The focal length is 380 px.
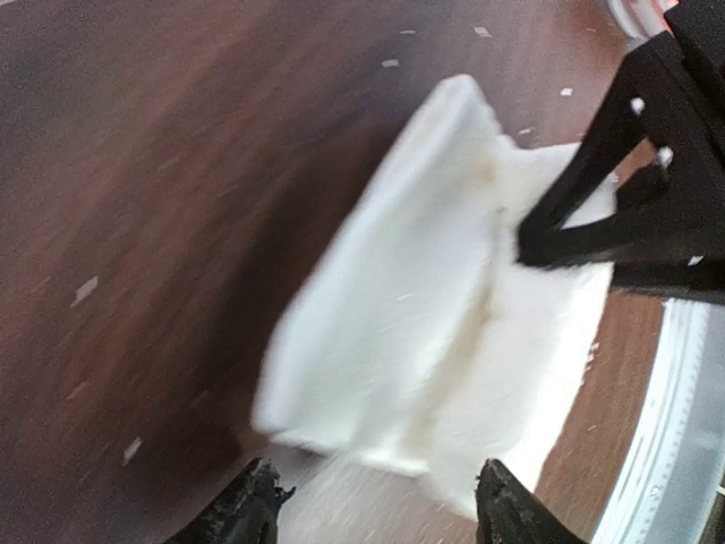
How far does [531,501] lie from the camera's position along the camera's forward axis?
0.068m

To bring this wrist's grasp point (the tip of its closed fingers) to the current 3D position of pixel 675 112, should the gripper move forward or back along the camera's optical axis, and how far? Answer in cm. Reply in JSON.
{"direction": "back", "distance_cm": 2.6}

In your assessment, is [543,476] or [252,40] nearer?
[252,40]

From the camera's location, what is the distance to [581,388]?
182 mm

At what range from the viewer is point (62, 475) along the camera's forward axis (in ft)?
0.254

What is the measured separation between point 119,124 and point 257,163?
4.6 centimetres

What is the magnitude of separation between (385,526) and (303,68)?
0.170 metres

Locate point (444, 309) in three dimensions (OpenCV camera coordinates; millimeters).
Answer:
(25, 9, 130)

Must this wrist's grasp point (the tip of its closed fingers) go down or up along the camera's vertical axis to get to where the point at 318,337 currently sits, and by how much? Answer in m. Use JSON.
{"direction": "up", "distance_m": 0.036}

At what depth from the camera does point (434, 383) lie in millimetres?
126

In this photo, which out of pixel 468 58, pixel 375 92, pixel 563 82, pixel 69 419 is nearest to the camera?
pixel 69 419

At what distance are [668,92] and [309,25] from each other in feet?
0.396

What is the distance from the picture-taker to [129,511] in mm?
86

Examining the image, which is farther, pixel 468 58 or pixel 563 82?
pixel 563 82

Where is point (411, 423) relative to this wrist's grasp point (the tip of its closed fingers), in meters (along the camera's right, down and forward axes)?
(0.012, -0.005, 0.031)

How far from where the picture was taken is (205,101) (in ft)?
0.336

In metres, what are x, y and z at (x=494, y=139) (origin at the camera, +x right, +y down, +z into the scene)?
(0.051, -0.059, 0.145)

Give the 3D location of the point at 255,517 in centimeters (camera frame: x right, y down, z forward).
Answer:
(-2.8, 5.5, 7.6)

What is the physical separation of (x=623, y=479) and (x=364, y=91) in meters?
0.300

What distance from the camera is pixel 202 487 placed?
3.84 inches

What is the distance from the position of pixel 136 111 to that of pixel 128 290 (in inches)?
2.13

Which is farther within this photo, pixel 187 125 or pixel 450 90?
pixel 450 90

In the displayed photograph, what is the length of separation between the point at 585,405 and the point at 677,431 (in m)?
0.201

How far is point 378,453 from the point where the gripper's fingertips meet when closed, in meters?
0.029

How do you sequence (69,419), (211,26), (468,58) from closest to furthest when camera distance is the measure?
(69,419) < (211,26) < (468,58)

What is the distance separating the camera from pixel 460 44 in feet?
0.501

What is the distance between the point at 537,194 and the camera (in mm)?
130
